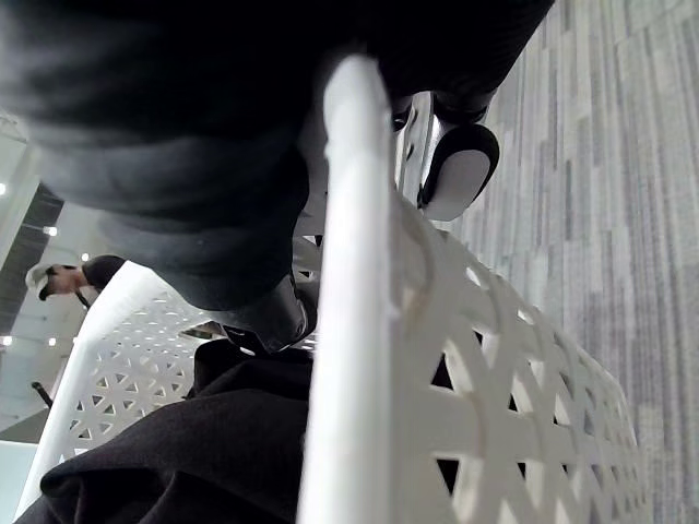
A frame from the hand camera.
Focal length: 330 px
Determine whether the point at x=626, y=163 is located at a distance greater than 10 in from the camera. Yes
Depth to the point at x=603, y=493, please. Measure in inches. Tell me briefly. I'd estimate 3.8 in.
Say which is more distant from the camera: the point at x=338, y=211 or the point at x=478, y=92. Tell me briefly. The point at x=478, y=92 is deeper.
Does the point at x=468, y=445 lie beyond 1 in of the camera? Yes
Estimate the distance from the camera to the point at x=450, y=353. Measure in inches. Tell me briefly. About 2.6 in from the camera.
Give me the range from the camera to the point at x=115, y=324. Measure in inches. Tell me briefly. The depth is 7.7 in.
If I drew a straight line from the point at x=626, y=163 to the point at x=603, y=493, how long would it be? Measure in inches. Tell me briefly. Roughly 31.7 in.
